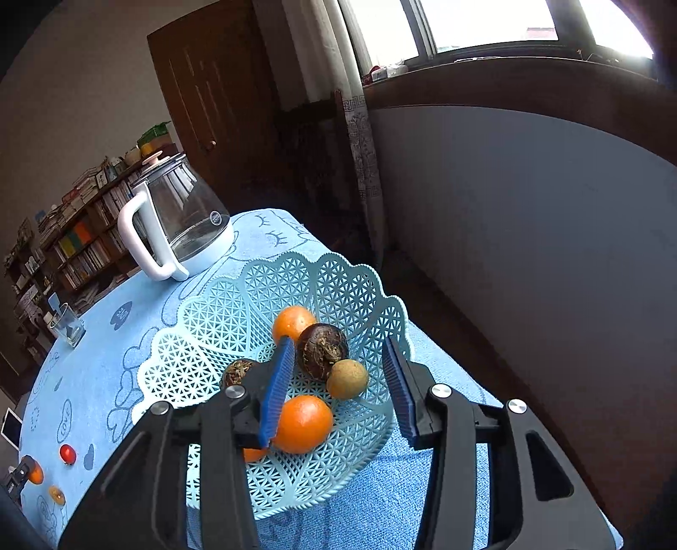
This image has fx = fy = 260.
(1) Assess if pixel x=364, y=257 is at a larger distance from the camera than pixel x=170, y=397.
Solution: yes
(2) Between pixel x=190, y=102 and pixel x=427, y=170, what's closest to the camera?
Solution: pixel x=427, y=170
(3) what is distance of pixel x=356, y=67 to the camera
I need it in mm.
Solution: 785 mm
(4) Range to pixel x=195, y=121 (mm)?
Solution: 1426 mm
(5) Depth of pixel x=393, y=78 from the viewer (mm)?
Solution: 660 mm
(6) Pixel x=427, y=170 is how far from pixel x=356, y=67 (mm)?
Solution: 536 mm
